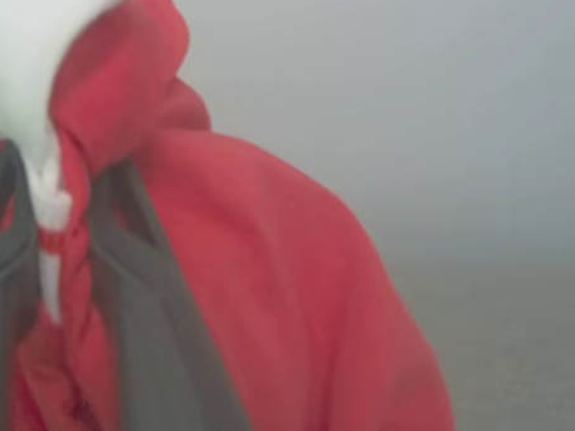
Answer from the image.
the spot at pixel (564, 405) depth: 40 centimetres
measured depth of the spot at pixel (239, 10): 48 centimetres
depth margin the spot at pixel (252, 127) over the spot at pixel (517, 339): 12 centimetres
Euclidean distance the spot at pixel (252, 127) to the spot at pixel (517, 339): 25 centimetres
